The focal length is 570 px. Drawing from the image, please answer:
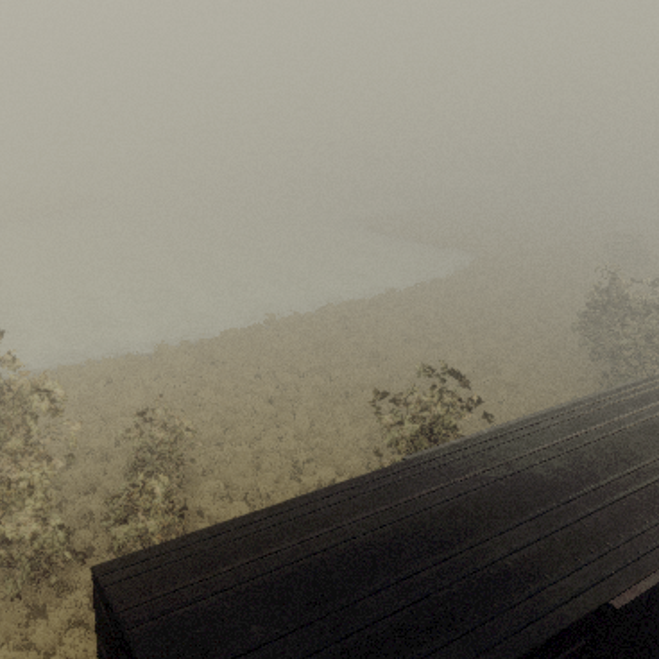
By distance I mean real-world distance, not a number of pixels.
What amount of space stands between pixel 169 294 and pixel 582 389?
24262 millimetres

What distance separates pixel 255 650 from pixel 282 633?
359 millimetres

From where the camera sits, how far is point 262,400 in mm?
22665

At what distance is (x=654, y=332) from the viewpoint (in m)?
24.7

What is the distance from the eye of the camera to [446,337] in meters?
31.9

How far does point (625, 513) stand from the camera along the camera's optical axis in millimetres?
9349

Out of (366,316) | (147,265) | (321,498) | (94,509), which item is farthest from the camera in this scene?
(147,265)

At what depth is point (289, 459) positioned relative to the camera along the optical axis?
63.6ft

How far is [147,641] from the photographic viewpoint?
19.3 ft

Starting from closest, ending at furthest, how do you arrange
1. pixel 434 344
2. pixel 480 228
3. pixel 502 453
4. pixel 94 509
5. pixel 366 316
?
1. pixel 502 453
2. pixel 94 509
3. pixel 434 344
4. pixel 366 316
5. pixel 480 228

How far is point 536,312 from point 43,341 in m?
28.7

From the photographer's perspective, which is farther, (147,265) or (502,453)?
(147,265)

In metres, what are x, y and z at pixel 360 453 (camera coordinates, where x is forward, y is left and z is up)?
(19.64, -0.93, -4.15)

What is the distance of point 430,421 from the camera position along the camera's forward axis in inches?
566

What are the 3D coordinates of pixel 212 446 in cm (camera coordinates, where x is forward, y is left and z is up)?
(1953, 413, -406)

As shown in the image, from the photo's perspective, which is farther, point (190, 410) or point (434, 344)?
point (434, 344)

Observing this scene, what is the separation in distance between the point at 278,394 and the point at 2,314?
1838cm

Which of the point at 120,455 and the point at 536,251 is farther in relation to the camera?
the point at 536,251
